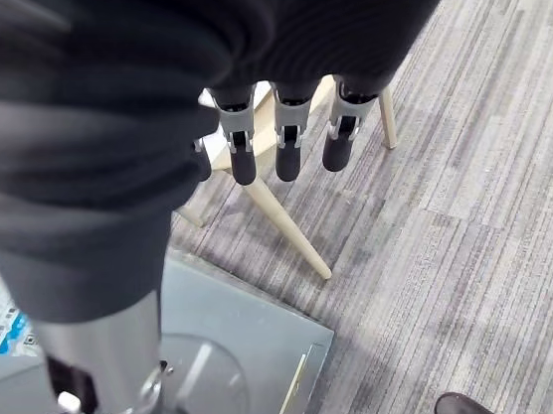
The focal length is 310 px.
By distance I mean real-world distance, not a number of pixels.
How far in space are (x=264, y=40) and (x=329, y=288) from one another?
575 mm

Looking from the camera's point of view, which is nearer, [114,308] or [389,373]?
[114,308]

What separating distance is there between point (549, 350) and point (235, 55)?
615 mm

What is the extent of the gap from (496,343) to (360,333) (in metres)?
0.193

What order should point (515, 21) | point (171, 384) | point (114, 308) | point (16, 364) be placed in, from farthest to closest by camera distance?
point (515, 21) > point (171, 384) > point (16, 364) > point (114, 308)

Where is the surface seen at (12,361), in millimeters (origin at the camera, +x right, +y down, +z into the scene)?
(-147, 86, 157)

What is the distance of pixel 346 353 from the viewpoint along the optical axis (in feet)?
1.769

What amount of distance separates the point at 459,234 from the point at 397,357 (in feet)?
0.785

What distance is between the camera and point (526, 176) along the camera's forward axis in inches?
23.40

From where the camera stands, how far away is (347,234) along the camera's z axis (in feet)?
2.104

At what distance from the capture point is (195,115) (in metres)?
0.060

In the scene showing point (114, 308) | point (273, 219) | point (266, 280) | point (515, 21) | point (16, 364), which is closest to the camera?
point (114, 308)

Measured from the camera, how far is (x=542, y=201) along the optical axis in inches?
22.42

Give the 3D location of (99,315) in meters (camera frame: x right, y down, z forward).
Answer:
(-0.037, 0.023, 0.062)

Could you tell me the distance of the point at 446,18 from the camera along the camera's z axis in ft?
2.747

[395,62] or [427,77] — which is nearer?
[395,62]

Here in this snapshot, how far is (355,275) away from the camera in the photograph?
597mm

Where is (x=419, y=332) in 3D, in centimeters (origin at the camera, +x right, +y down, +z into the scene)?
(23.2, 20.6, 52.7)

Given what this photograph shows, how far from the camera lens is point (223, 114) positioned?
14.2 cm

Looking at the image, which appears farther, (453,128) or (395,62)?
(453,128)

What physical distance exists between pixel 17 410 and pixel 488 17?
1.044 meters

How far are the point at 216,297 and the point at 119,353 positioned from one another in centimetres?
19.0

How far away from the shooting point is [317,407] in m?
0.512
